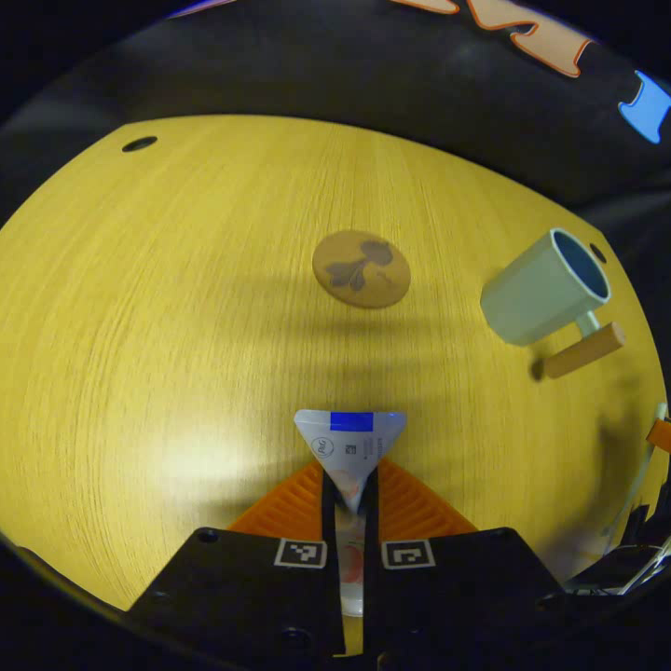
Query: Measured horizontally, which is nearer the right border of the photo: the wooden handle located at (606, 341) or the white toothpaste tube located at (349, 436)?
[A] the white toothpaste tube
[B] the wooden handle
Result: [B] the wooden handle
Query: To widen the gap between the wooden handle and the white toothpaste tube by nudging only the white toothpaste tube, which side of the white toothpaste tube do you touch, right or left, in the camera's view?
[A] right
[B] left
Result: [A] right
